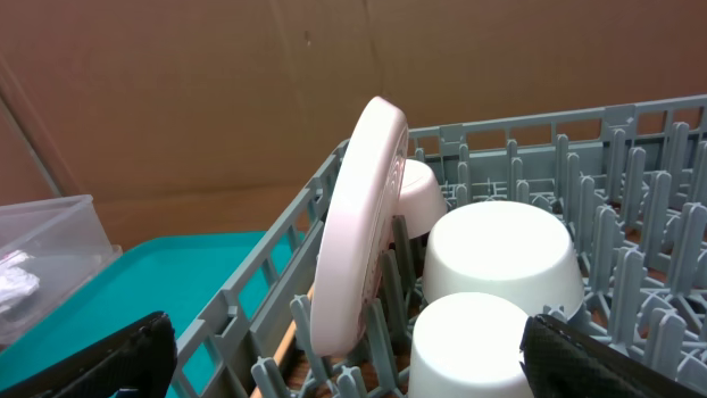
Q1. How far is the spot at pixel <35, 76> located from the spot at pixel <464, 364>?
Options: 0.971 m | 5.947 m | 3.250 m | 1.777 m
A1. 0.971 m

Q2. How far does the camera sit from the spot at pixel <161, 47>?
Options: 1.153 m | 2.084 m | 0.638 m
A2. 0.638 m

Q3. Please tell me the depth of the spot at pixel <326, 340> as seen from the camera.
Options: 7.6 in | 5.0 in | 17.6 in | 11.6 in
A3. 7.6 in

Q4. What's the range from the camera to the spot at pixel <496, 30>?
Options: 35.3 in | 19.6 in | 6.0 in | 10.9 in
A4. 19.6 in

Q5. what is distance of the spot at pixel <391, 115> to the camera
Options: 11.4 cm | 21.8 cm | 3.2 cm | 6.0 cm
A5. 21.8 cm

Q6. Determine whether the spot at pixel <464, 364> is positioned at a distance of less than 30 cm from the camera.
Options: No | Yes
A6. Yes

